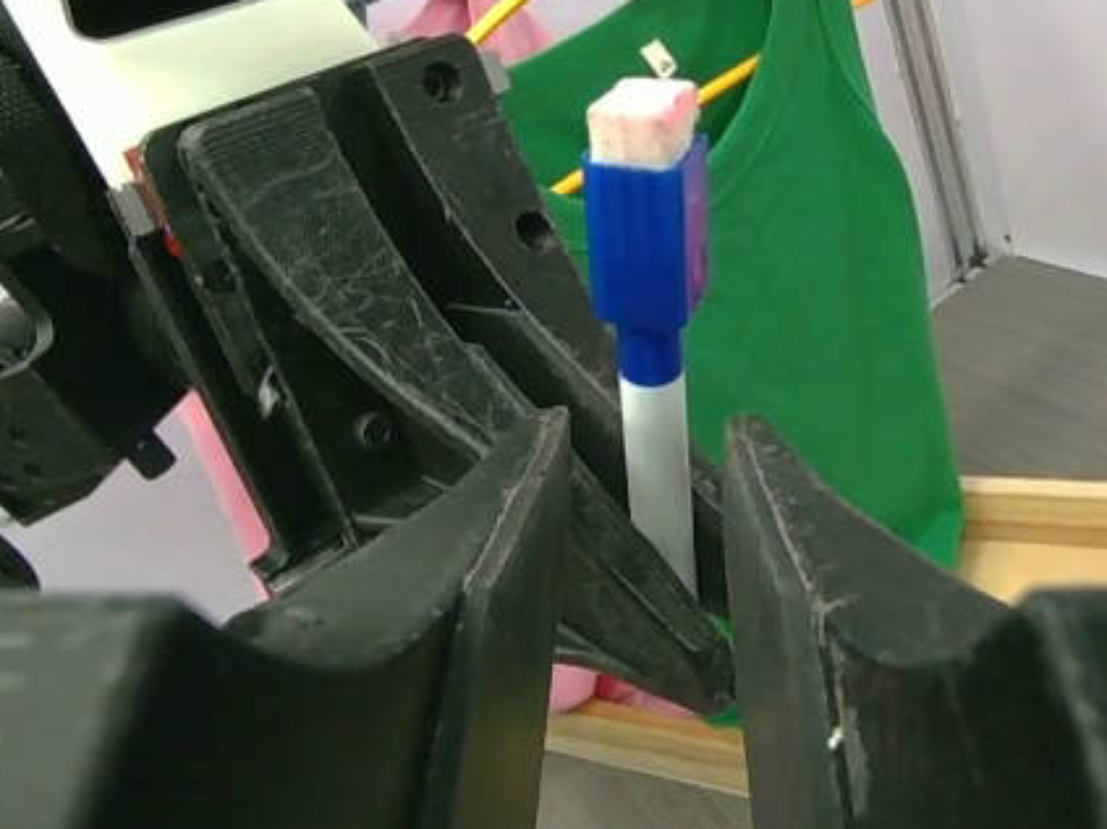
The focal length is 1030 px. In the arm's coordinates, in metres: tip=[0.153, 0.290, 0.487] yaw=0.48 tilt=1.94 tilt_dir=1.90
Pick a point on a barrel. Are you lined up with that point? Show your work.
Barrel: at (658, 456)
Where the gripper would land, going straight down: (644, 433)
Error right in the image ≈ 0.001 m
Error up in the image ≈ -0.004 m
Image right, in the arm's axes = (cos(yaw), sin(yaw)) = (cos(0.48), sin(0.48)) = (0.887, 0.462)
Image up, in the arm's axes = (-sin(yaw), cos(yaw)) = (-0.462, 0.887)
Move = error right · image right + error up · image up = 0.001 · (0.887, 0.462) + (-0.004) · (-0.462, 0.887) = (0.003, -0.003) m
New position = tip + move = (0.153, 0.290) + (0.003, -0.003) = (0.156, 0.287) m
Length of the move = √(0.003² + (-0.003)²) = 0.004 m
Lined up (within 0.02 m)? 0.004 < 0.02, so yes
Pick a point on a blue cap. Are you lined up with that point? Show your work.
Blue cap: at (642, 234)
Where the gripper would land, going straight down: (644, 433)
Error right in the image ≈ 0.012 m
Error up in the image ≈ -0.009 m, ignoring height (the point only appears above the landing spot because of the viewpoint)
Image right, in the arm's axes = (cos(yaw), sin(yaw)) = (cos(0.48), sin(0.48)) = (0.887, 0.462)
Image up, in the arm's axes = (-sin(yaw), cos(yaw)) = (-0.462, 0.887)
Move = error right · image right + error up · image up = 0.012 · (0.887, 0.462) + (-0.009) · (-0.462, 0.887) = (0.015, -0.002) m
New position = tip + move = (0.153, 0.290) + (0.015, -0.002) = (0.168, 0.288) m
Length of the move = √(0.015² + (-0.002)²) = 0.015 m
Lined up (within 0.02 m)? 0.015 < 0.02, so yes
